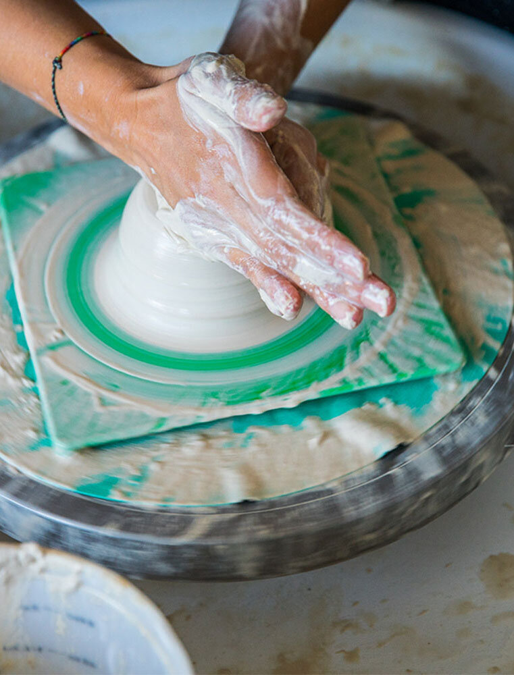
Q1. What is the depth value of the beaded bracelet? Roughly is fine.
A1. It's 0.62 m away.

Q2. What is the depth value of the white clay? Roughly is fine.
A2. It's 0.61 m away.

